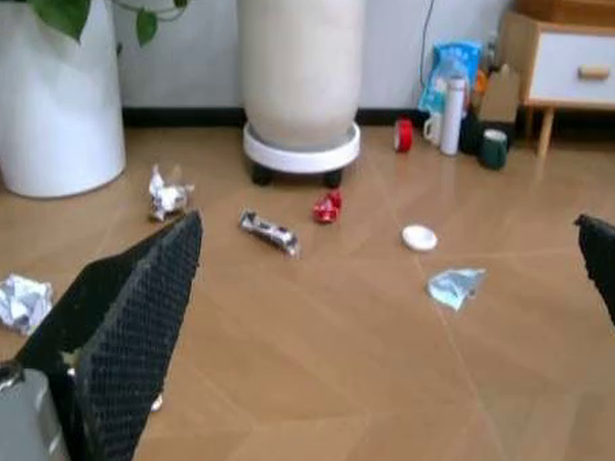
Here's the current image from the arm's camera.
### closer one? the spot at pixel <612, 400> / the spot at pixel <320, 64>
the spot at pixel <612, 400>

### Range to the spot at pixel <607, 8>?
1.48 m

### how far away is the spot at pixel <113, 60> from the camera in this shot
1.38 m

### Looking at this photo, what's the depth of the spot at pixel <240, 3>?
1.30 m

### Guess how far the spot at pixel <527, 438> is from the lens.
0.72 m

### Guess how far the spot at pixel <589, 362> is from the lens.
0.85 m

### Using depth, how far is the spot at pixel <113, 60> from the spot at pixel <607, 8>?
1.68 m

